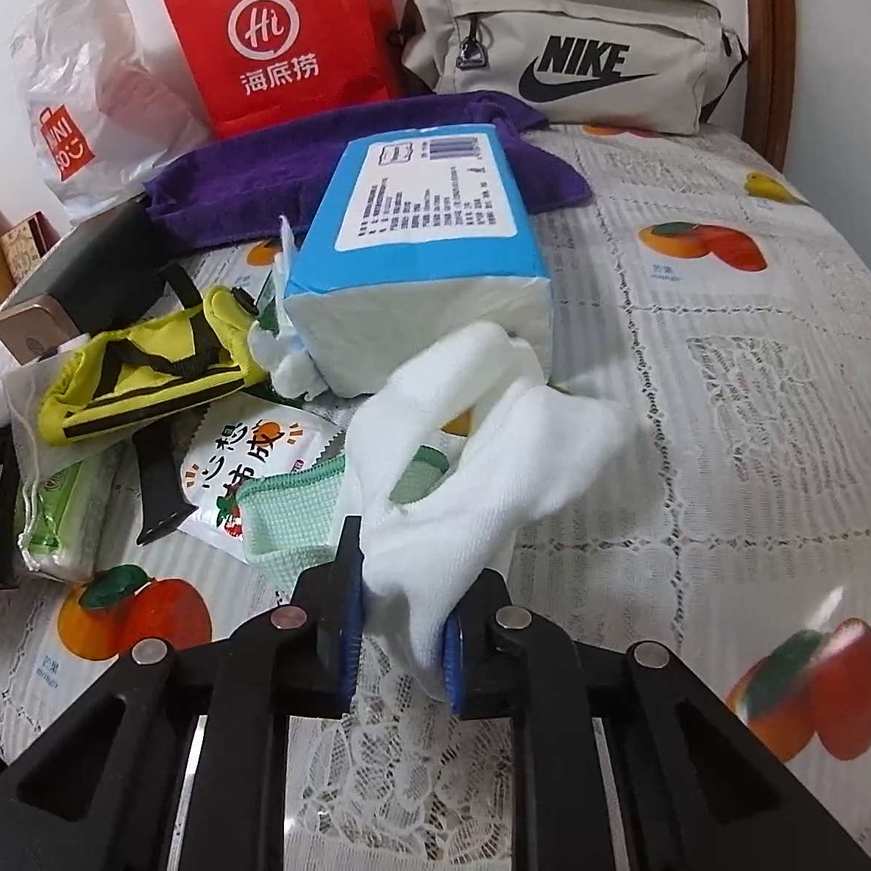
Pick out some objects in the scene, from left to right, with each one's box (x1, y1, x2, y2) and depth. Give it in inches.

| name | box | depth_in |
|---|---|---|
| green wet wipes pack | [20, 444, 121, 583] | 5.5 |
| yellow pouch | [38, 266, 266, 447] | 7.2 |
| purple towel | [146, 91, 591, 249] | 14.6 |
| white snack packet | [179, 393, 341, 561] | 6.8 |
| green mesh cloth | [236, 447, 449, 594] | 5.5 |
| blue tissue package | [285, 124, 552, 397] | 5.8 |

